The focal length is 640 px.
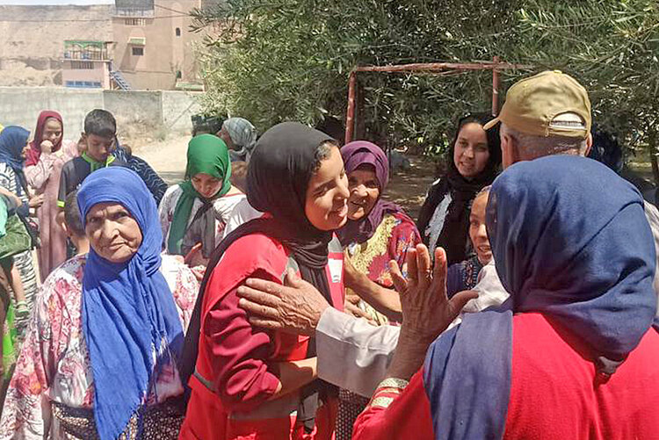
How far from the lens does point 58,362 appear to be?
2.23 metres

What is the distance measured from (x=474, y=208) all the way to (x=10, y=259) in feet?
9.48

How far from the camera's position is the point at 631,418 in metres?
1.18

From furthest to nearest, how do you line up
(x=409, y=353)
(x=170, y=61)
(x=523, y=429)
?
(x=170, y=61) → (x=409, y=353) → (x=523, y=429)

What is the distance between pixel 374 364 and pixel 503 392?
631 millimetres

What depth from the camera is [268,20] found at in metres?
7.36

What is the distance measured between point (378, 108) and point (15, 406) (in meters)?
6.20

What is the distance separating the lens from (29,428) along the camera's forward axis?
2.25 metres

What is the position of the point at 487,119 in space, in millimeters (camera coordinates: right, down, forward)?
(899, -571, 3641)

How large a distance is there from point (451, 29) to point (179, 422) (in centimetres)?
555

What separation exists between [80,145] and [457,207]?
373 cm

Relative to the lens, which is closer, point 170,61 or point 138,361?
point 138,361

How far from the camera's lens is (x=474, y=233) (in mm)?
2758

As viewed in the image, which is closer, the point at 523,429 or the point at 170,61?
the point at 523,429

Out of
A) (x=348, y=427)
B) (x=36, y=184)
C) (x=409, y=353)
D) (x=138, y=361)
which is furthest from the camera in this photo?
(x=36, y=184)

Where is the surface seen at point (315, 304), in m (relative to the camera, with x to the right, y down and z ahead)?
(-0.04, 0.24, 1.81)

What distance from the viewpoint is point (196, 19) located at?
25.7ft

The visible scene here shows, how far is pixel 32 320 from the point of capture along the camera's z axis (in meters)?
2.26

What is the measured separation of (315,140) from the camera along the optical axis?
76.4 inches

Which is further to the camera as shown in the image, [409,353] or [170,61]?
[170,61]

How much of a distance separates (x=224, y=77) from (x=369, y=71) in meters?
6.84

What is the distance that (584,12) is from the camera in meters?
5.09

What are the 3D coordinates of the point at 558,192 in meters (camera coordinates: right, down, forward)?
(0.43, -0.05, 1.21)
